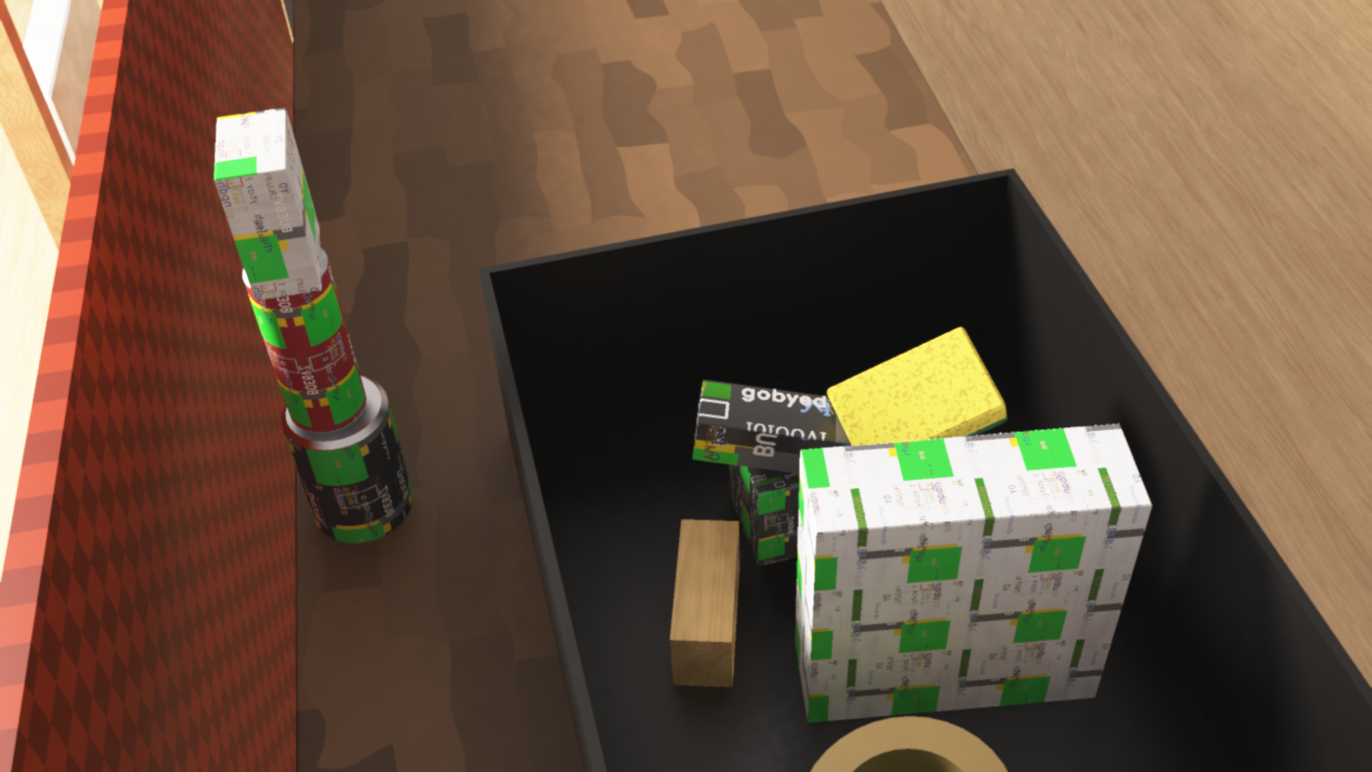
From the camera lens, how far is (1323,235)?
7.208 ft

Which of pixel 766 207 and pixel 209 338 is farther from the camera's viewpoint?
pixel 766 207

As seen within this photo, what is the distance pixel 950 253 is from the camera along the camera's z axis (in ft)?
3.617

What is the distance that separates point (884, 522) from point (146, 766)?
46.1cm

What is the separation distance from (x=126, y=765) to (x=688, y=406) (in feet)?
1.619

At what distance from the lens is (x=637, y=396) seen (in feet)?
3.697

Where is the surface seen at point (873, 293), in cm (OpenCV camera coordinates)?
(14.5, -7.1, 111.2)

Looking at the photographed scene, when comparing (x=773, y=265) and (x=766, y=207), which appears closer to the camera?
(x=773, y=265)

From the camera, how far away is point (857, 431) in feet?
3.022

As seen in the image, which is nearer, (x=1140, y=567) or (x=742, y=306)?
(x=1140, y=567)

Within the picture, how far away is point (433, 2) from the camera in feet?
5.229

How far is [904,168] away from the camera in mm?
1351

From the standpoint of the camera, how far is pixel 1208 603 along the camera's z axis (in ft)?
2.917

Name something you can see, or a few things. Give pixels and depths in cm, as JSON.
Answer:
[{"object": "box", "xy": [268, 204], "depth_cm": 83.4}, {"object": "sponge", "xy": [921, 396], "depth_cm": 91.9}]

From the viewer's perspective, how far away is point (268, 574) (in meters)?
1.315

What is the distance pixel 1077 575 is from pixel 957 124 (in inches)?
66.88

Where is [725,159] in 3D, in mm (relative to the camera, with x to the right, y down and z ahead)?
(38, -216, 1371)

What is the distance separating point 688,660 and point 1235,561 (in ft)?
1.122
